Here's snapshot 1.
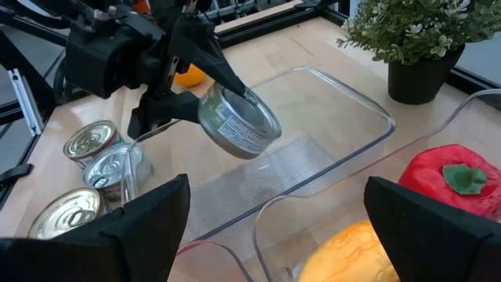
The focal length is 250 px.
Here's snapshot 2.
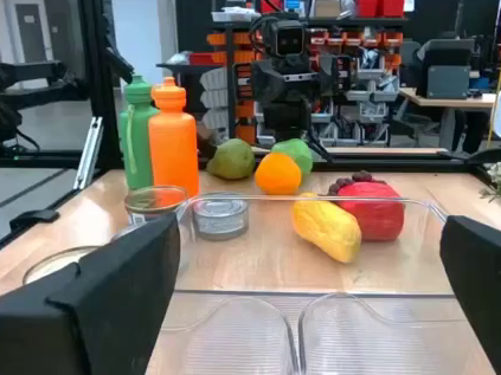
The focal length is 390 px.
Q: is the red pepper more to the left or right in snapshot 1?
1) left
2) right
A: 2) right
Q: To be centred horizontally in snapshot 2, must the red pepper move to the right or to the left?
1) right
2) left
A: 2) left
